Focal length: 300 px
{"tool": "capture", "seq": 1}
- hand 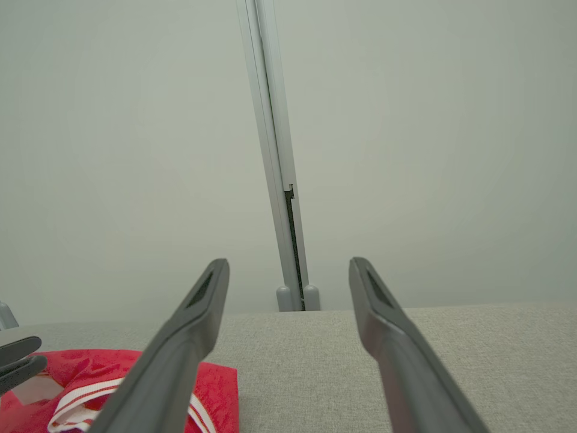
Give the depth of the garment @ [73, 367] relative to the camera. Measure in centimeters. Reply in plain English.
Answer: The range from the camera to the garment @ [73, 367] is 20.6 centimetres.
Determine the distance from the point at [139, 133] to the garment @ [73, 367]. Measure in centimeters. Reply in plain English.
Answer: As the crow flies, the point at [139, 133] to the garment @ [73, 367] is 61.5 centimetres.
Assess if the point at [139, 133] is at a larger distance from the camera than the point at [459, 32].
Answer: yep
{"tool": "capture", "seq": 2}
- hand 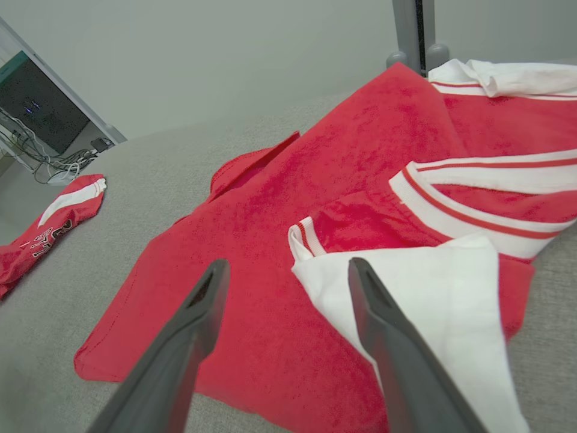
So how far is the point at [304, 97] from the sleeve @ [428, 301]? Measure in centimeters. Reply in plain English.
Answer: The straight-line distance between the point at [304, 97] and the sleeve @ [428, 301] is 69.3 centimetres.
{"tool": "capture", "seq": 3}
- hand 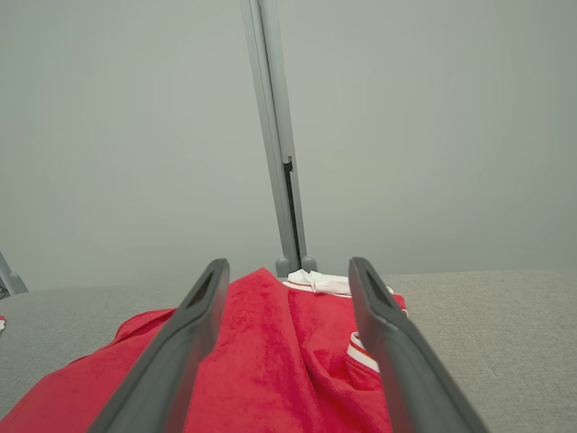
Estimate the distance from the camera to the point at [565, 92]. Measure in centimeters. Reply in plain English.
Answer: The distance from the camera to the point at [565, 92] is 57.6 centimetres.
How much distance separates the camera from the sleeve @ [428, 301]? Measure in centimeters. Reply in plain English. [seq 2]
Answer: The estimated depth of the sleeve @ [428, 301] from the camera is 12.2 centimetres.
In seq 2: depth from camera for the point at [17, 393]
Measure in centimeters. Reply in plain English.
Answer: The estimated depth of the point at [17, 393] from the camera is 25.4 centimetres.
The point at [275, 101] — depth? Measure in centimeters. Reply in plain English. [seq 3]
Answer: The depth at the point at [275, 101] is 67.1 centimetres.
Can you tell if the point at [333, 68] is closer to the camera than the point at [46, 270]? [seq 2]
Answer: nope
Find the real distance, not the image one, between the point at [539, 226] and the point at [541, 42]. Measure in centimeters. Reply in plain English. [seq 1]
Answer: Between the point at [539, 226] and the point at [541, 42], the distance is 35.8 centimetres.
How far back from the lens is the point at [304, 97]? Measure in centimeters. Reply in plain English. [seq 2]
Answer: The range from the camera to the point at [304, 97] is 73.7 centimetres.
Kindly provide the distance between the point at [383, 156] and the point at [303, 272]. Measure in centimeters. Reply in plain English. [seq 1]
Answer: The 3D distance between the point at [383, 156] and the point at [303, 272] comes to 32.7 centimetres.
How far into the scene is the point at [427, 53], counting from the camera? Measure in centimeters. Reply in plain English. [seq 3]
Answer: The camera is separated from the point at [427, 53] by 59.4 centimetres.
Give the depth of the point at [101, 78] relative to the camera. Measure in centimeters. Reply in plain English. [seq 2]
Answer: From where the picture was taken, the point at [101, 78] is about 87.8 centimetres away.
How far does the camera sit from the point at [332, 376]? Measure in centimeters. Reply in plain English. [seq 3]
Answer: The point at [332, 376] appears at a camera distance of 23.8 centimetres.
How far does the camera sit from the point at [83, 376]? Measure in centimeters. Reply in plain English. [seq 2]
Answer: The depth at the point at [83, 376] is 21.5 centimetres.
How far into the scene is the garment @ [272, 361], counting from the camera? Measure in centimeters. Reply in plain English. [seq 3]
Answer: The camera sees the garment @ [272, 361] at a depth of 26.0 centimetres.
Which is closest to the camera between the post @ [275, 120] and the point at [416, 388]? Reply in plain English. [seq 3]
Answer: Between the post @ [275, 120] and the point at [416, 388], the lens is nearest to the point at [416, 388].
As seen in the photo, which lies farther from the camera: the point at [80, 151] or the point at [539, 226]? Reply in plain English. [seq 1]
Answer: Of the point at [80, 151] and the point at [539, 226], the camera is farther from the point at [80, 151].
